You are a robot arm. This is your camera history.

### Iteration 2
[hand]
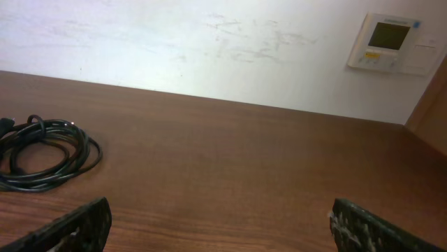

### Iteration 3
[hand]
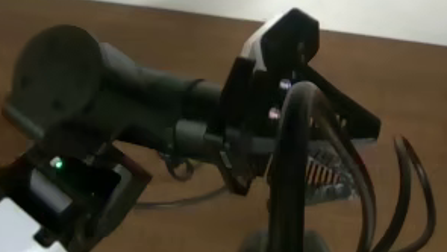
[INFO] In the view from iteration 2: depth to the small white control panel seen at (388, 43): 21.1in
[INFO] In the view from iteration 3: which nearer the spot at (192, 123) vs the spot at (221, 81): The spot at (192, 123)
